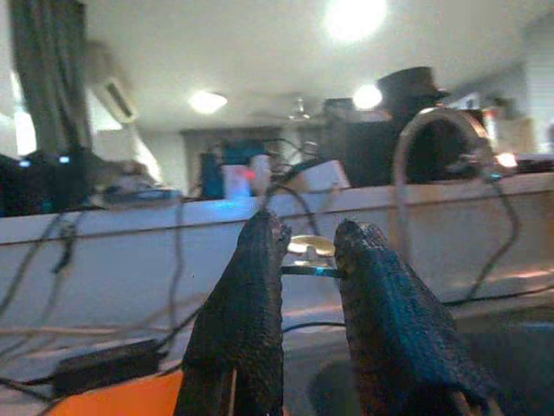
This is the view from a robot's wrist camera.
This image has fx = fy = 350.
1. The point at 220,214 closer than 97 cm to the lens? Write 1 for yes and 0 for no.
1
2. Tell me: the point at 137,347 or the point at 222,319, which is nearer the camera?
The point at 222,319
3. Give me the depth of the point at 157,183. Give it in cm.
About 52.7 cm
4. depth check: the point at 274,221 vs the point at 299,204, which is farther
The point at 299,204
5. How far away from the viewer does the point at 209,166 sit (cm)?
About 62.3 cm
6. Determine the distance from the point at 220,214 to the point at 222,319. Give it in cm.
About 49.5 cm
